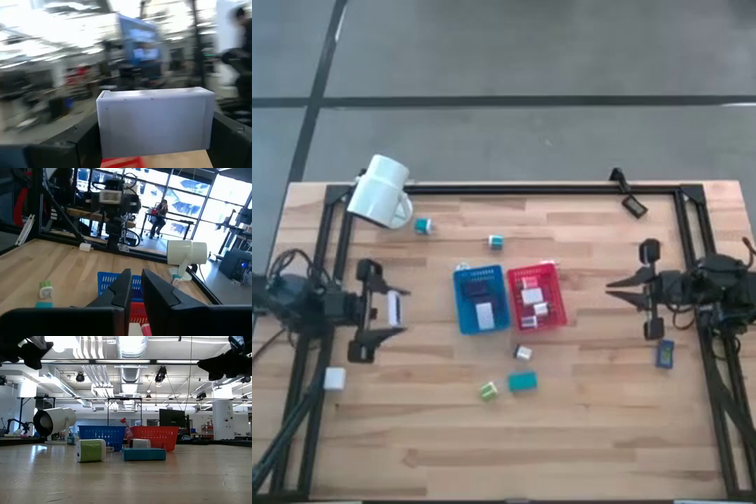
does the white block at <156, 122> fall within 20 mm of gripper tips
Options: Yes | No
No
